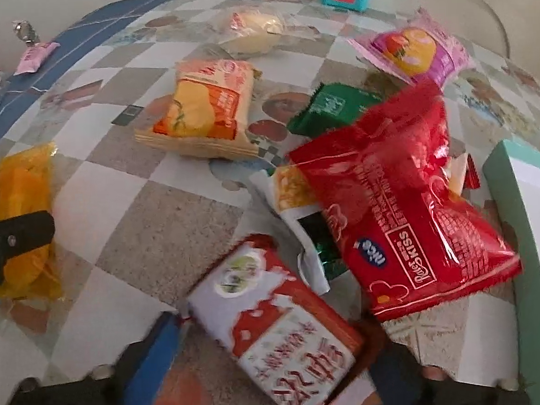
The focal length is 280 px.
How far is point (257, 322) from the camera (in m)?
0.10
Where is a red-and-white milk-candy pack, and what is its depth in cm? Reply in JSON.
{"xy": [278, 328], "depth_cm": 9.6}
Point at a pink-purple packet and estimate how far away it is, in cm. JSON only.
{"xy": [417, 51], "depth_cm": 11.8}
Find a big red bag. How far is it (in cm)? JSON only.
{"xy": [393, 208], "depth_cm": 8.5}
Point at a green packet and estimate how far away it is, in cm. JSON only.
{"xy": [333, 102], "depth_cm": 15.2}
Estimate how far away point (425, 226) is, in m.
0.08
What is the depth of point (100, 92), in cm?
21.6
